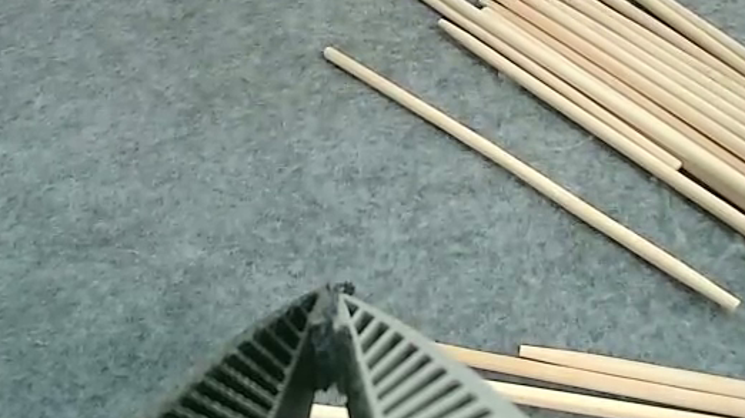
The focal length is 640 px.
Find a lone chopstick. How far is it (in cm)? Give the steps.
Position in the image: (527, 179)
Edge pixels: (325, 49), (736, 306)
Size in pixels = √((736 − 325)² + (306 − 49)²) = 485 px
Actual size ≈ 19.5 cm
Depth = focal length × actual size / size in pixels = 640 × 19.5 / 485 = 25.7 cm
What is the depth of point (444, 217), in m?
0.244
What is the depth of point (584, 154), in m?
0.255
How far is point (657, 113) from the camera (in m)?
0.257
